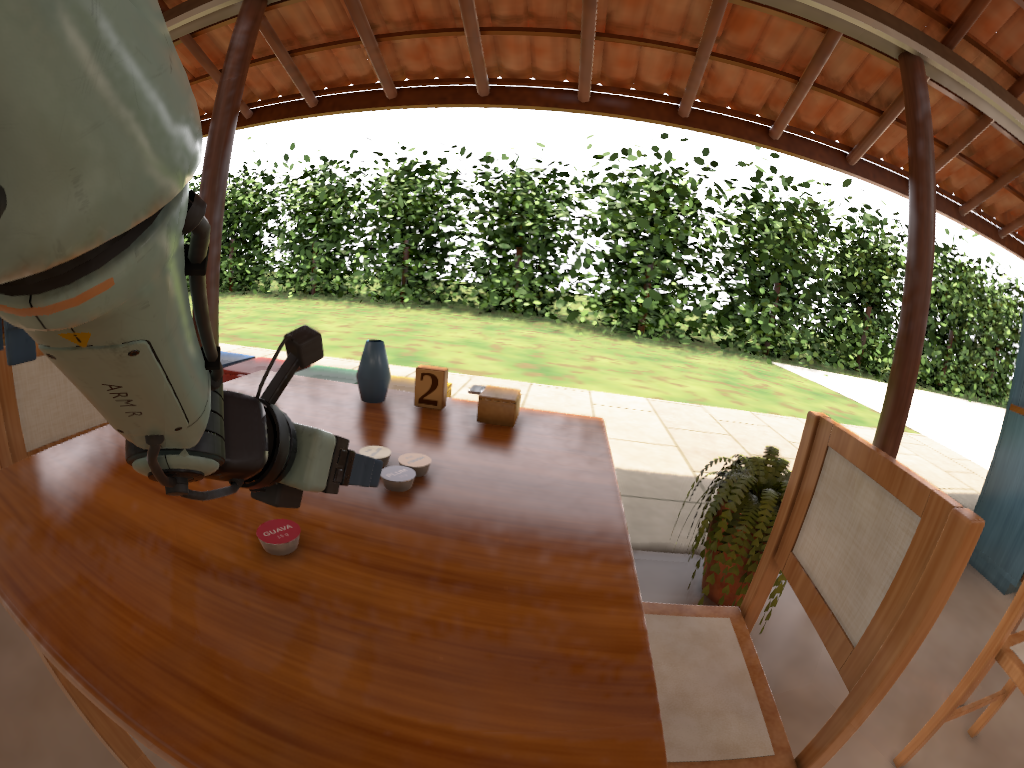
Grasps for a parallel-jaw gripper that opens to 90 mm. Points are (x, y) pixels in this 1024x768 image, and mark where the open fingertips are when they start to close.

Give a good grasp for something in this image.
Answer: [[248, 545], [311, 539]]

